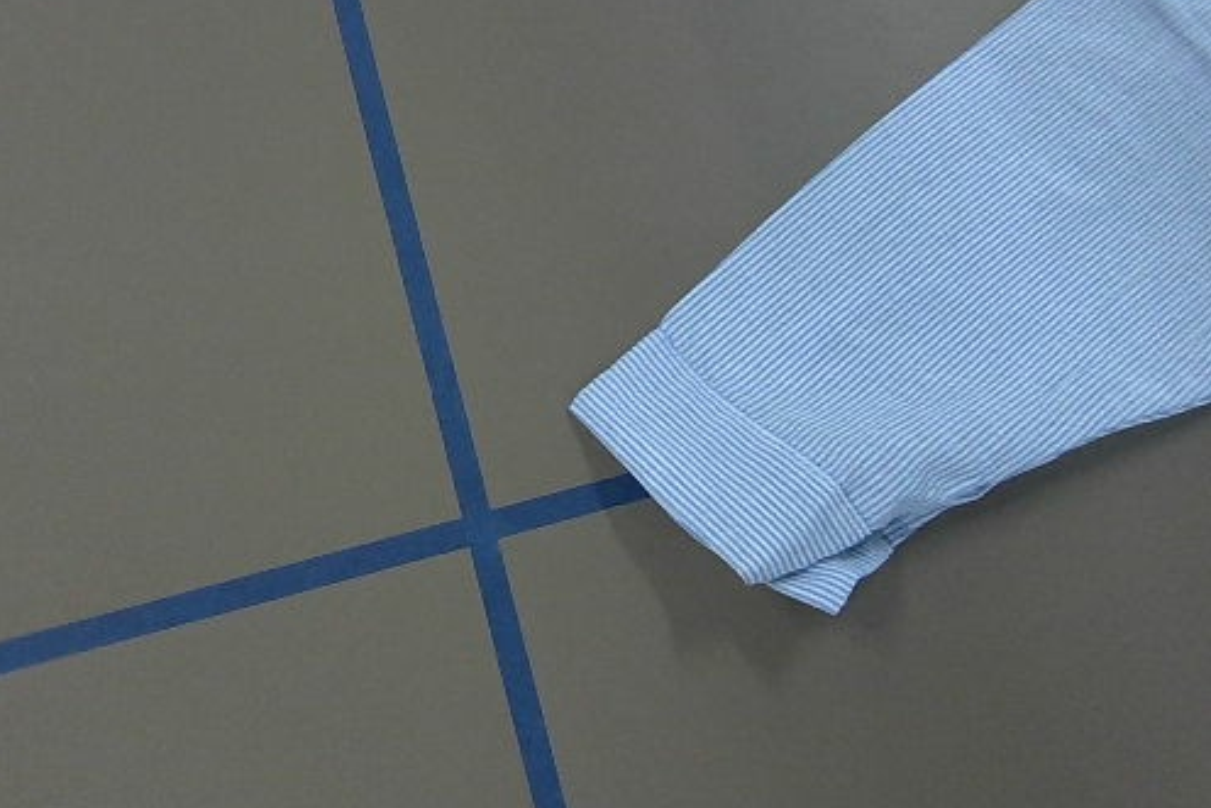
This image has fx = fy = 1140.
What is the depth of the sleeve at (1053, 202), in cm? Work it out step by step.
Real size ≈ 15.2 cm
Endpoints: (948, 69), (1207, 399)
Apparent size = √((1207 - 948)² + (399 - 69)²) = 420 px
Depth = focal length · real size / apparent size = 1140 · 15.2 / 420 = 41.3 cm
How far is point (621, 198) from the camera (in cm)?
41.1
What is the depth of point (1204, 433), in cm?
40.9
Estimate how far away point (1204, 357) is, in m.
0.41
